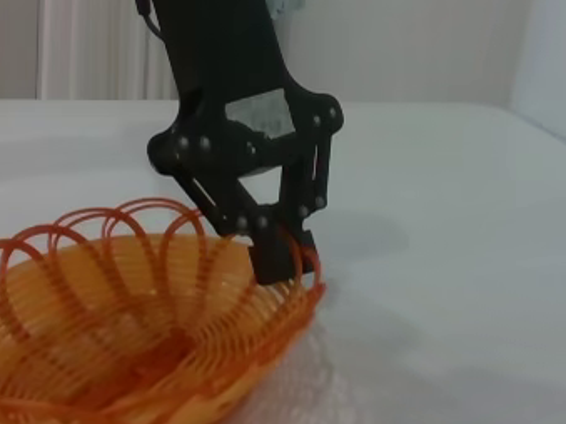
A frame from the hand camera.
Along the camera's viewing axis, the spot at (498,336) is forty-nine centimetres out.
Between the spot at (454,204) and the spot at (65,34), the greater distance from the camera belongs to the spot at (65,34).
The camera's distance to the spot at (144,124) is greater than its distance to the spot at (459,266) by eighteen centimetres.
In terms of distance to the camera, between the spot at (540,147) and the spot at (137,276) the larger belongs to the spot at (540,147).
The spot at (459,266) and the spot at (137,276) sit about nineteen centimetres from each other.
